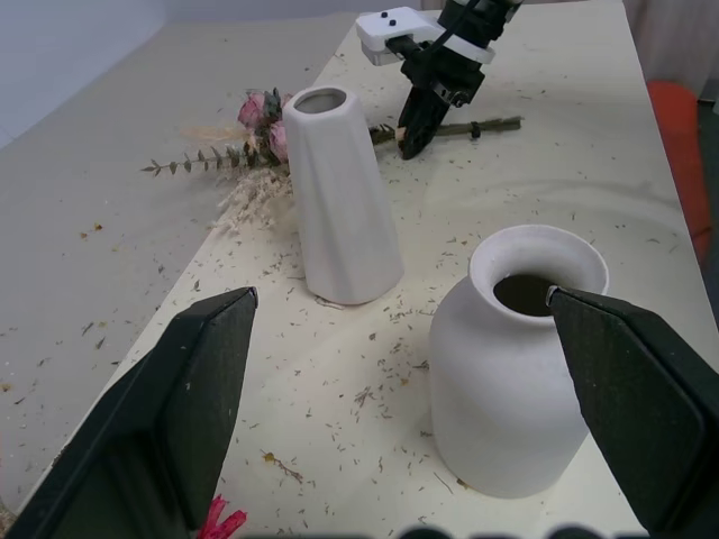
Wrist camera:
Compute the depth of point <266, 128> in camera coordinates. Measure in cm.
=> Approximately 39 cm.
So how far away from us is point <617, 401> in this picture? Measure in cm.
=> Approximately 8 cm.
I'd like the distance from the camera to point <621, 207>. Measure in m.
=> Approximately 0.35 m.
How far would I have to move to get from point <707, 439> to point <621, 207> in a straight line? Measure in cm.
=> Approximately 35 cm.
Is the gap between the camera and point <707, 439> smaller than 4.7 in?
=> Yep.
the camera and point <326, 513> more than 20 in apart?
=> Nope.
